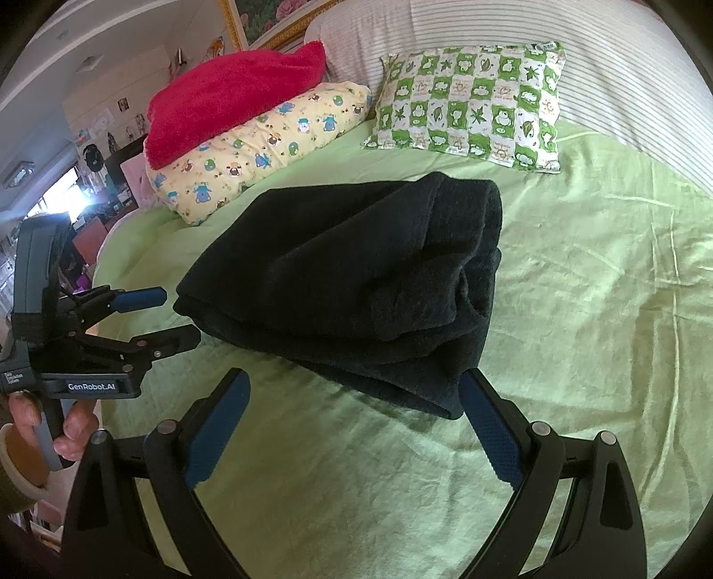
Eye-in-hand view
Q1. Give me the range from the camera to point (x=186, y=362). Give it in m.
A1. I'd say 0.21 meters.

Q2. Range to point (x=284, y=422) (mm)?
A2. It's about 163 millimeters away.

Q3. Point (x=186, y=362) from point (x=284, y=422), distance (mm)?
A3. Estimated: 123 millimeters.

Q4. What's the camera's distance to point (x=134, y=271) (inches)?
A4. About 14 inches.

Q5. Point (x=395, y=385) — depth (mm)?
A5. I'd say 154 millimeters.

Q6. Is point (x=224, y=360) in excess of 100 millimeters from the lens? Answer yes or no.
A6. Yes

